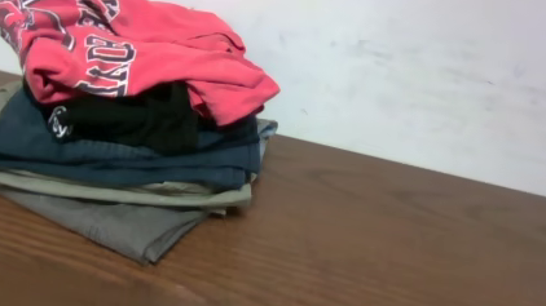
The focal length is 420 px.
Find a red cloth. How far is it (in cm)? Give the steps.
Position in the image: (105, 43)
Edges: (2, 36), (259, 68)
Span in the image = sqrt((259 - 2)**2 + (68 - 36)**2) = 259 px
True span ~ 22.0 cm
Distance = focal length * true span / span in the image = 420 * 22.0 / 259 = 35.7 cm
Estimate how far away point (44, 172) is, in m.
0.35
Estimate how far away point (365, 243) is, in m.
0.42
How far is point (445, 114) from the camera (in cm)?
56.3
